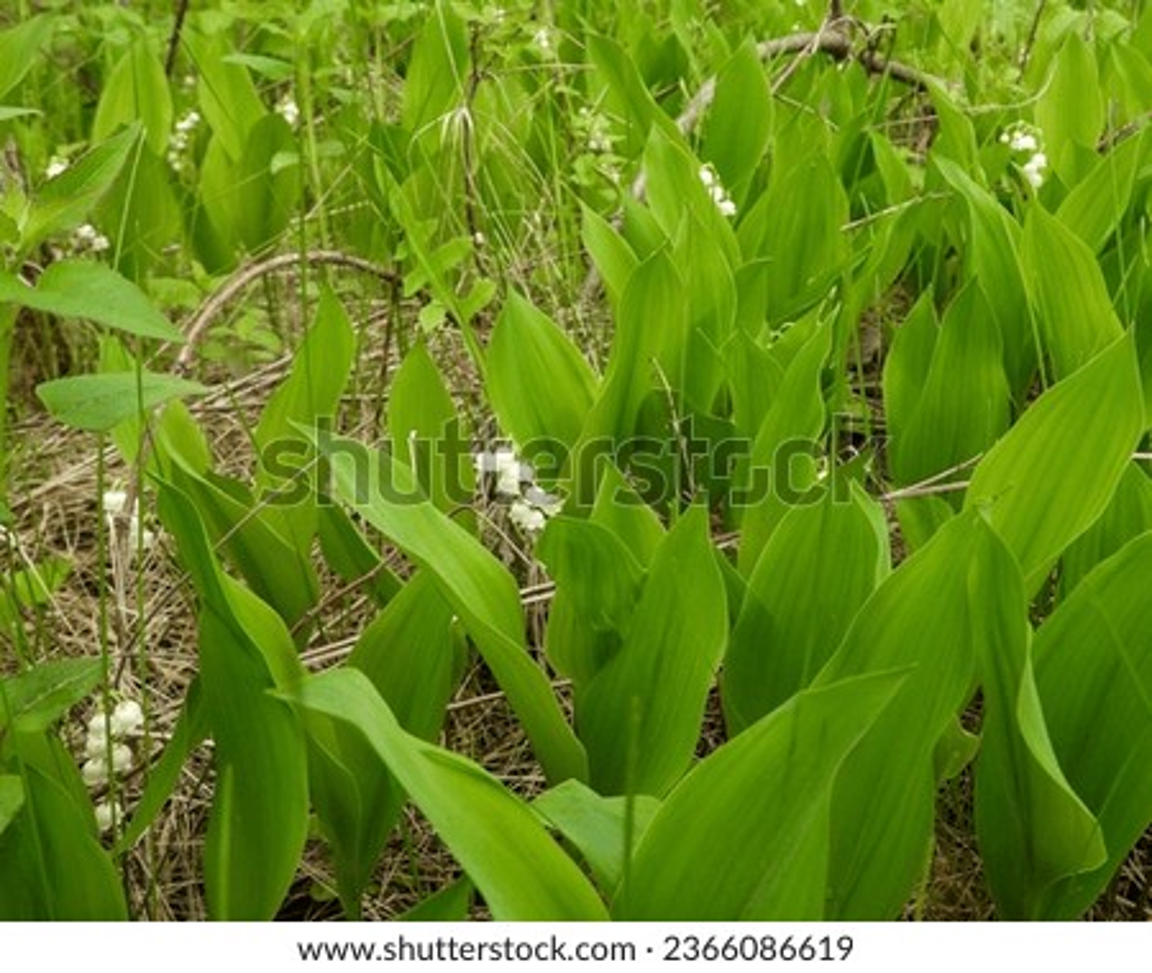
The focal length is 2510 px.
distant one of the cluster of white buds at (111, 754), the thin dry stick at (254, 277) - The thin dry stick.
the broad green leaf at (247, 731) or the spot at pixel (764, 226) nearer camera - The broad green leaf at (247, 731).
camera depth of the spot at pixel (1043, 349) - 46.5 inches.
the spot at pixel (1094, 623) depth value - 35.2 inches.
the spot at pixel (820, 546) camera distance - 36.5 inches.
